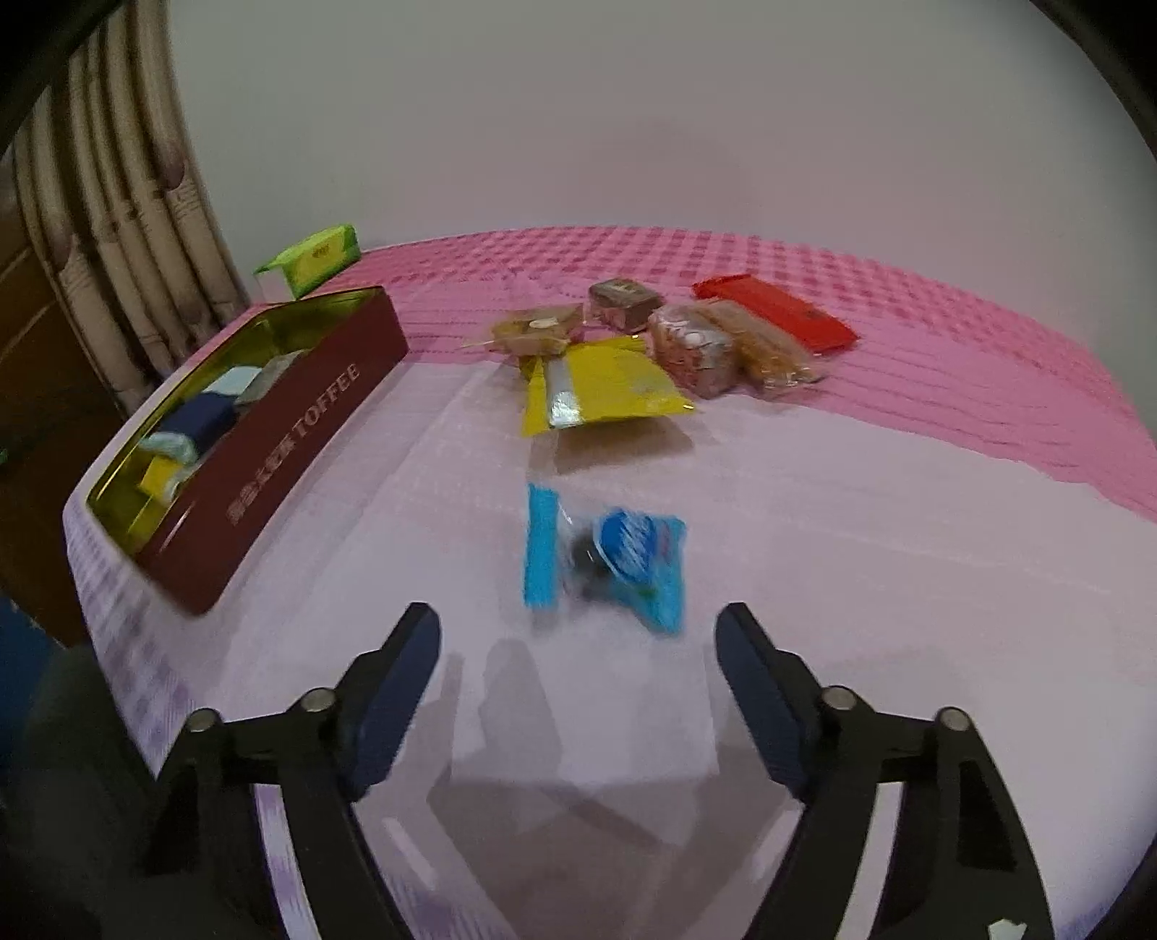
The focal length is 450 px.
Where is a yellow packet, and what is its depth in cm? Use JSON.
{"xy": [604, 379], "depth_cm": 19.6}
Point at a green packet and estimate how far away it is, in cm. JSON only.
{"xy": [327, 252], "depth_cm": 48.1}
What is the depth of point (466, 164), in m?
0.43
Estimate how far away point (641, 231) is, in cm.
41.4
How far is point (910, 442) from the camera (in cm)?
17.6
